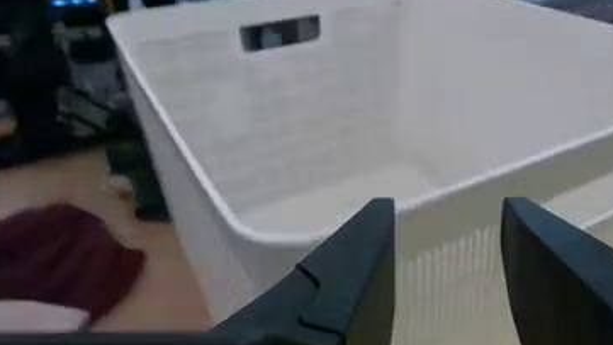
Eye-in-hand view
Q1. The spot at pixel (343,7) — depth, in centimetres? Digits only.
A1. 53.8

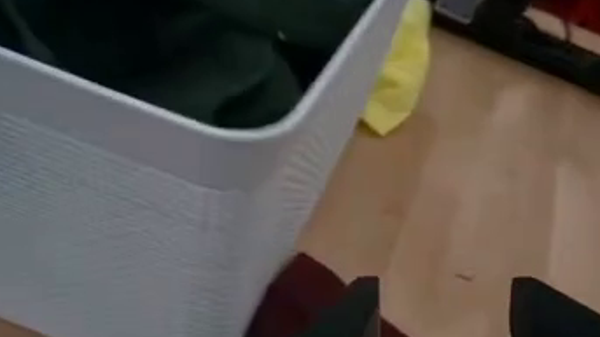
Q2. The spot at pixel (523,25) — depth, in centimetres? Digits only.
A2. 72.4

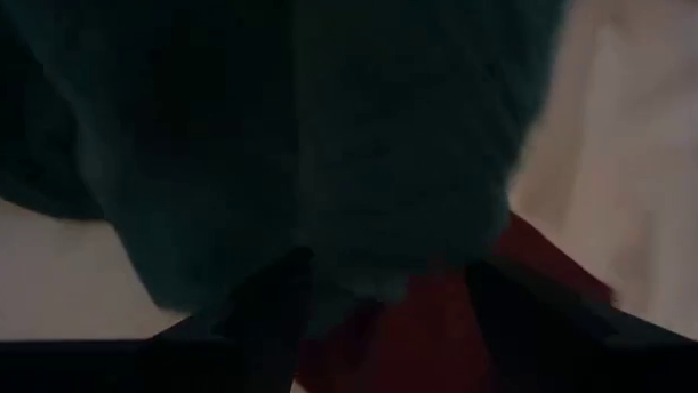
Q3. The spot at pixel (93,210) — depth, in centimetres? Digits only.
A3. 22.9

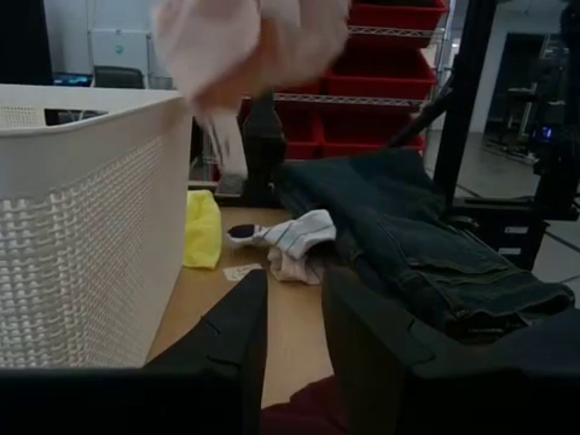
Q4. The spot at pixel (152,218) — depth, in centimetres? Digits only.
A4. 31.1

